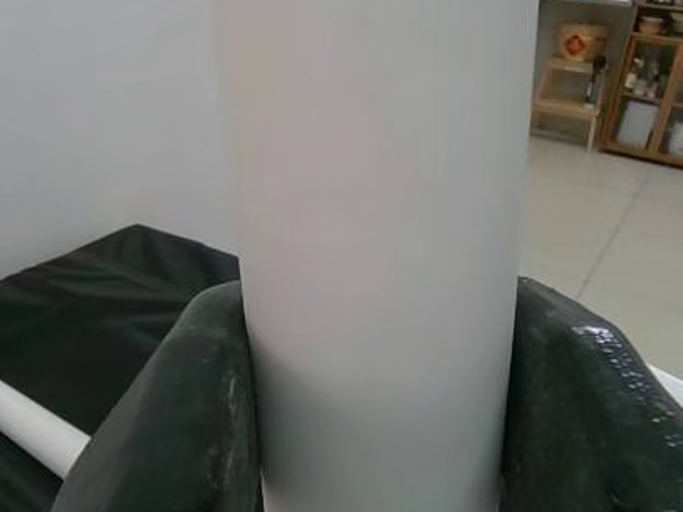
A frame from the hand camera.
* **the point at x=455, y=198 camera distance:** 0.066 m
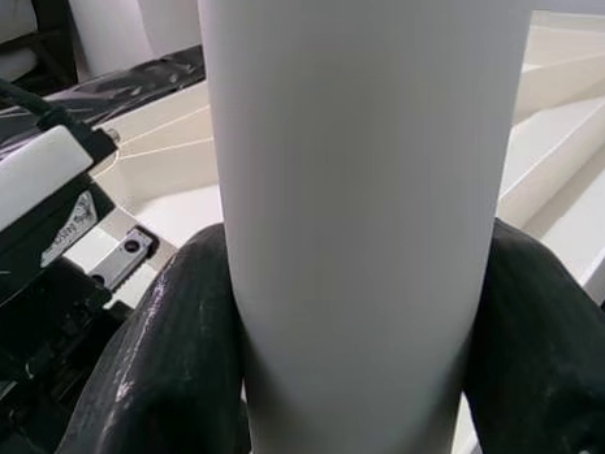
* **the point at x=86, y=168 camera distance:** 0.138 m
